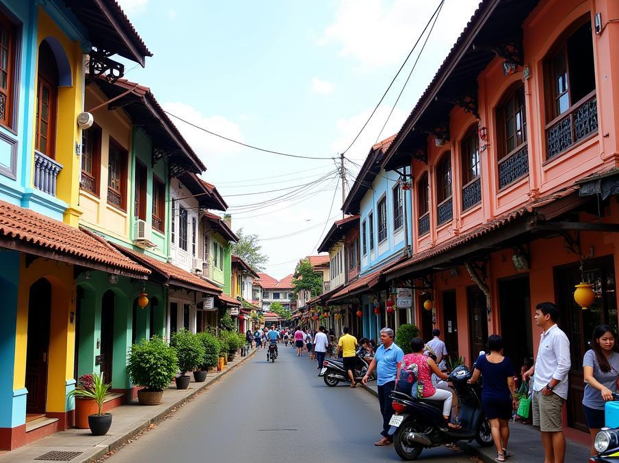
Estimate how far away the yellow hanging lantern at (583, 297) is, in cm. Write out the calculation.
Edge pixels: (583, 282), (583, 309)
Physical span ≈ 33.3 cm
Apparent span = 309 - 282 = 27 px
Focal length ≈ 590 px
Depth = focal length * physical span / apparent span = 590 * 33.3 / 27 = 727.7 cm
